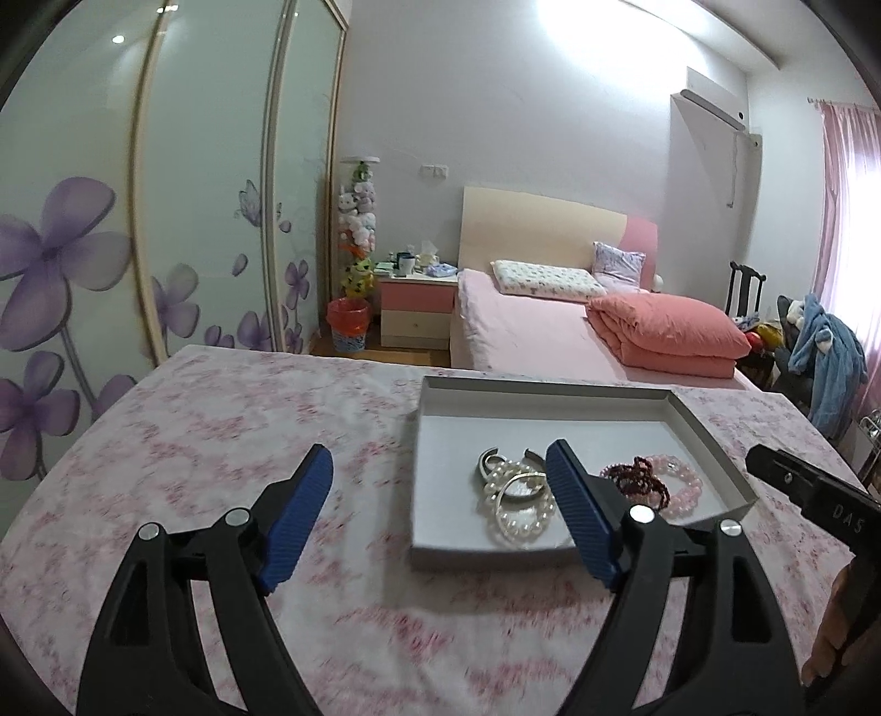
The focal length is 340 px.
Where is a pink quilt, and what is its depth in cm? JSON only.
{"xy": [380, 637], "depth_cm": 15.0}
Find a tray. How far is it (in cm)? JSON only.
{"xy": [466, 416], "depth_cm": 35.9}
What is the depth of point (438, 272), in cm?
201.4
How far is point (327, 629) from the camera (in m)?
0.148
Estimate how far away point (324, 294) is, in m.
2.215
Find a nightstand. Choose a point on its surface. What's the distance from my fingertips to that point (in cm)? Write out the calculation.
Where the fingertips would meet: at (438, 446), depth ≈ 13.1 cm
Nightstand: at (417, 304), depth ≈ 202.8 cm
Forward = object depth − fingertip depth = 202.8 − 13.1 = 189.7 cm
Right of the fingertips ≈ -13.0 cm
Down from the fingertips ≈ -36.0 cm
Total distance = √(forward² + right² + down²) = √(189.7² + (-13.0)² + (-36.0)²) = 193.5 cm
